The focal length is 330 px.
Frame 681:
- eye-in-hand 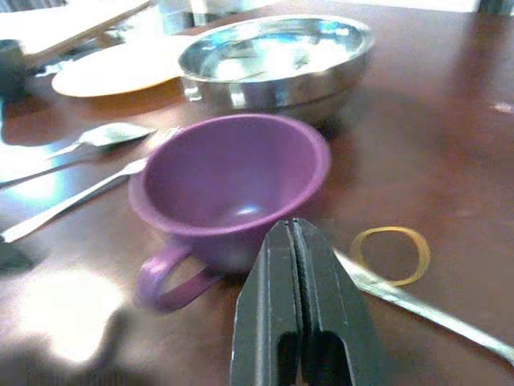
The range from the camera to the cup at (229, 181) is 21.9 centimetres.
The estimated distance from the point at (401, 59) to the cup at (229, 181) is 33.2 centimetres.
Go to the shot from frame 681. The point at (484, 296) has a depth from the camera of 16.3 centimetres.
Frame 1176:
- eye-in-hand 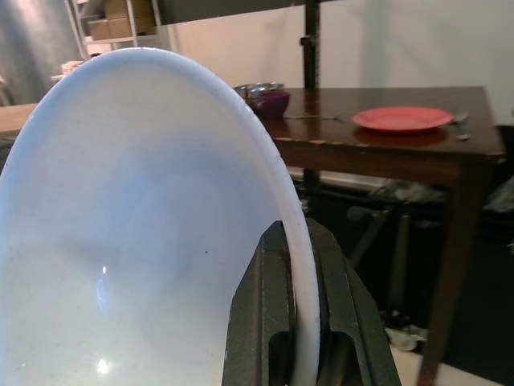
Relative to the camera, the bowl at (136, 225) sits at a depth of 14.2 centimetres.
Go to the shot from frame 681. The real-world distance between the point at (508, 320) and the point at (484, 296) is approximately 1.3 centimetres.
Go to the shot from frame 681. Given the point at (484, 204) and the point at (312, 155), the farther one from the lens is the point at (484, 204).
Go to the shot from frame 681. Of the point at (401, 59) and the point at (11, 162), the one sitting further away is the point at (401, 59).
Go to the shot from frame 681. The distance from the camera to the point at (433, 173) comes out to 24.4 centimetres.
